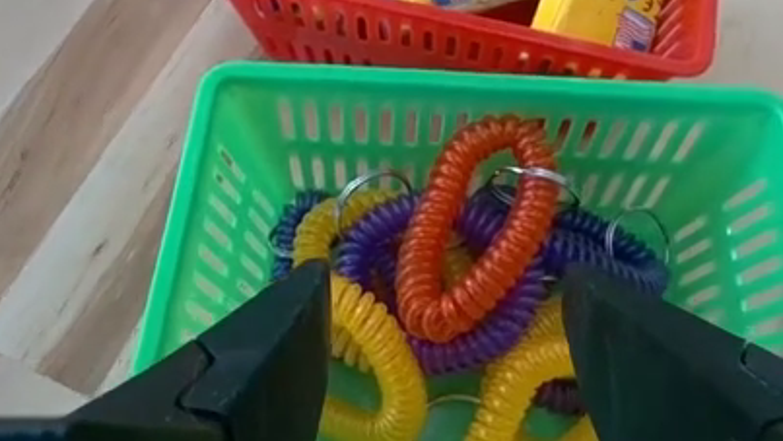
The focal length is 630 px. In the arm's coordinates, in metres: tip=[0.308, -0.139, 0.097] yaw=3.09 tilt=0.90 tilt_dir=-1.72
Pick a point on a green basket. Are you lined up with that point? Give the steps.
Green basket: pixel (772, 251)
Where the gripper would land, going straight down: (407, 365)
Gap right in the image ≈ 0.090 m
Gap up in the image ≈ 0.026 m
Image right, in the arm's axes = (cos(yaw), sin(yaw)) = (cos(3.09), sin(3.09)) = (-0.999, 0.052)
Image up, in the arm's axes = (-sin(yaw), cos(yaw)) = (-0.052, -0.999)
Move = gap right × image right + gap up × image up = 0.090 × (-0.999, 0.052) + 0.026 × (-0.052, -0.999) = (-0.091, -0.021) m
Target = tip + move = (0.308, -0.139) + (-0.091, -0.021) = (0.217, -0.160) m
Length of the move = √((-0.091)² + (-0.021)²) = 0.093 m
Lined up (within 0.02 m)? 0.093 ≥ 0.02, so no
